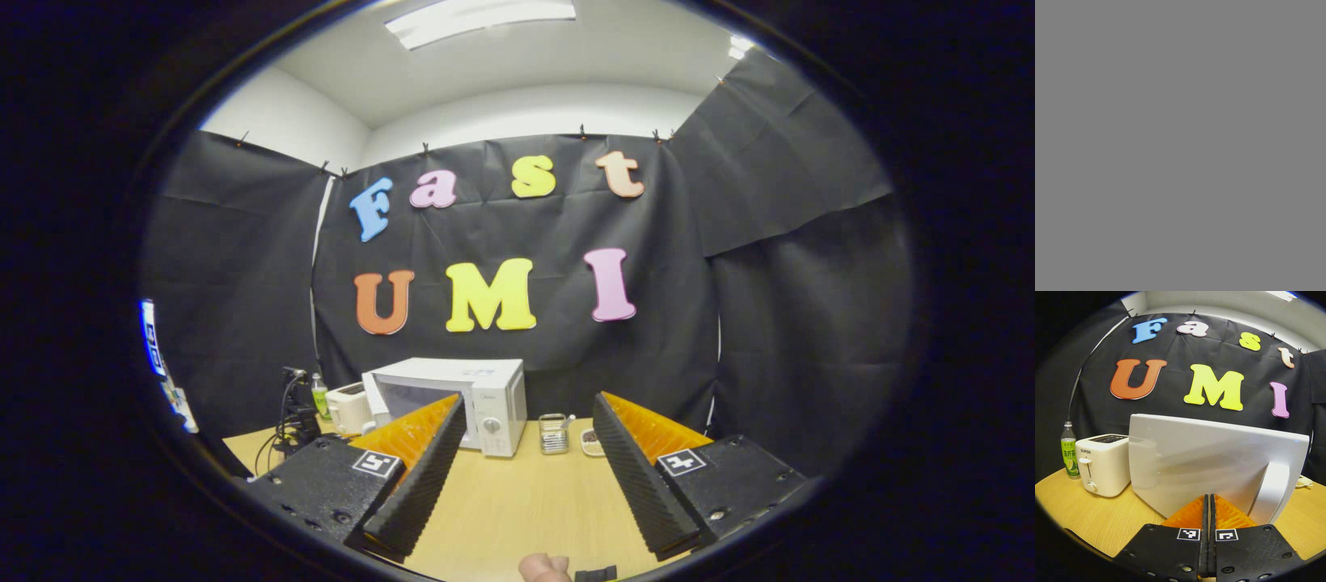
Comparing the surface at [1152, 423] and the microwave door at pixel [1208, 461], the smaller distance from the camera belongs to the microwave door at pixel [1208, 461].
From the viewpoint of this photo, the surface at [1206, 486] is 6 inches away.
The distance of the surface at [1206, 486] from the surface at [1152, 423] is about 5 inches.
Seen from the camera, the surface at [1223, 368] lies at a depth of 26 inches.
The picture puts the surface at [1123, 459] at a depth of 14 inches.
